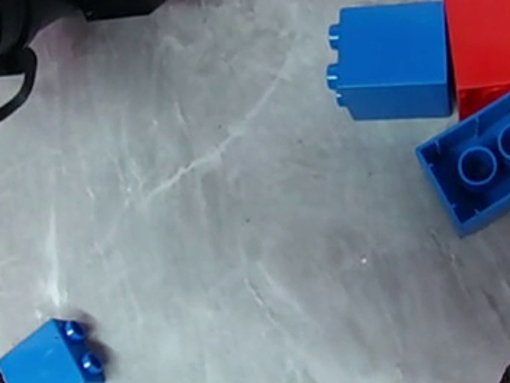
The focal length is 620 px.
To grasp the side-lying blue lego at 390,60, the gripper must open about 1.7 inches.
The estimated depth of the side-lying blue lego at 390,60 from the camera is 8.1 inches.
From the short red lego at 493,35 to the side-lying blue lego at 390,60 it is 1.5 inches.
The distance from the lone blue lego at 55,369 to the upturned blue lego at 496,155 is 7.3 inches.
